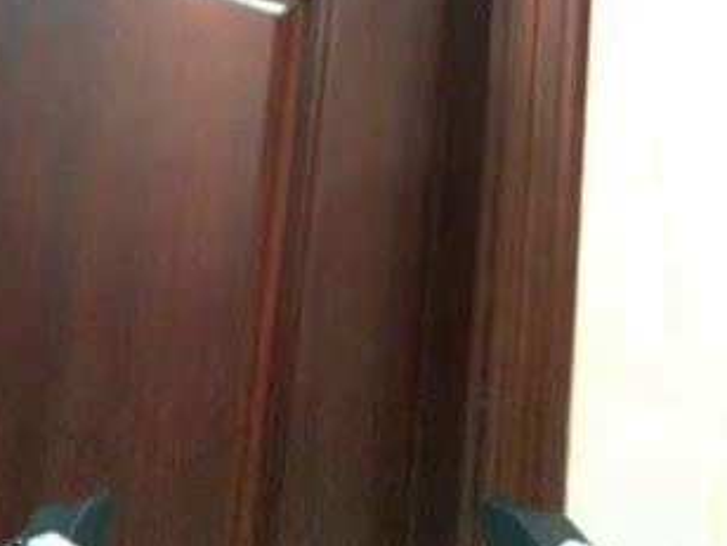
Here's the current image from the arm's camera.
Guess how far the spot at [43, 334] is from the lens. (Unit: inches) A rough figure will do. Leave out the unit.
24
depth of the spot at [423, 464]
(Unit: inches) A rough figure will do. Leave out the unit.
26
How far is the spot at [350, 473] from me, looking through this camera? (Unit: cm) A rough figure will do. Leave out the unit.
67
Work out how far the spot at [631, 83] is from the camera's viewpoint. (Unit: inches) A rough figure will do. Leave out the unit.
27
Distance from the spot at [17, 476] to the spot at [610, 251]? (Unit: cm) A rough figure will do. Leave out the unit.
50
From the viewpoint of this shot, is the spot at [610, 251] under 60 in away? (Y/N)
Y
